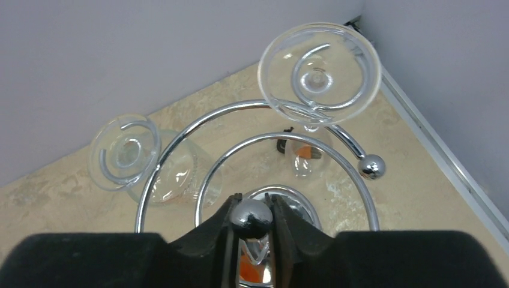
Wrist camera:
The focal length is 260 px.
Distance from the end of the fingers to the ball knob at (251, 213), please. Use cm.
4.4
